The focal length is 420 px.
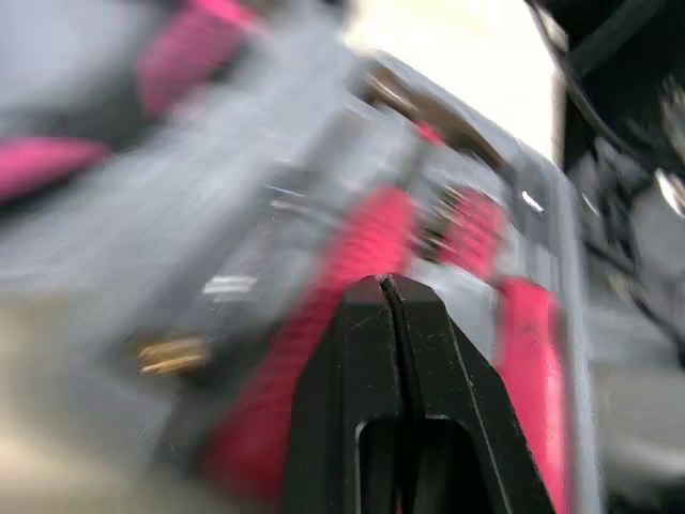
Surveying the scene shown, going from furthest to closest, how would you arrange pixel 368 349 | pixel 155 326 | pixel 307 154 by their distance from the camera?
pixel 307 154 → pixel 155 326 → pixel 368 349

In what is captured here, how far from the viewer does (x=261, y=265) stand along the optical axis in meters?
0.11

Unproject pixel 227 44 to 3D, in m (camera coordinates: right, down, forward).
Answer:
(-0.043, -0.078, 0.155)

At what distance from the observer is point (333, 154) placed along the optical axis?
0.14 metres

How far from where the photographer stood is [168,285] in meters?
0.09

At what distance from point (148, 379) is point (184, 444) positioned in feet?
0.05

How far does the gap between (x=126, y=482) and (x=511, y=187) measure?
16.9 cm

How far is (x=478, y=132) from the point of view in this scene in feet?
0.64

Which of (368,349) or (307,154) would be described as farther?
(307,154)

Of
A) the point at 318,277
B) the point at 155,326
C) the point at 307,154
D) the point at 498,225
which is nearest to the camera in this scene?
the point at 155,326

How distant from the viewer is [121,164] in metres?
0.10

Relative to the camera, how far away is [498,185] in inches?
7.02

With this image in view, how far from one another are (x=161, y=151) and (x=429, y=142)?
4.25 inches

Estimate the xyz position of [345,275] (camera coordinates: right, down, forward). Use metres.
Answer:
(0.000, 0.005, 0.111)

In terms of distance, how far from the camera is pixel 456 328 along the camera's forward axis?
0.07 metres

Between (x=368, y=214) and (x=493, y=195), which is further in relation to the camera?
(x=493, y=195)

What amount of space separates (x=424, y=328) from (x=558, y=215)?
150mm

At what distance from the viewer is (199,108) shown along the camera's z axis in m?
0.13

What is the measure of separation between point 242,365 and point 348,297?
0.03 meters

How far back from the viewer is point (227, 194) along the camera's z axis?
11.3 cm

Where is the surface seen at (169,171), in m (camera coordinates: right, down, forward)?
(-0.045, -0.022, 0.108)

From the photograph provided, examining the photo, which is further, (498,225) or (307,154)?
(498,225)

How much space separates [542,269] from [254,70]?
131 mm
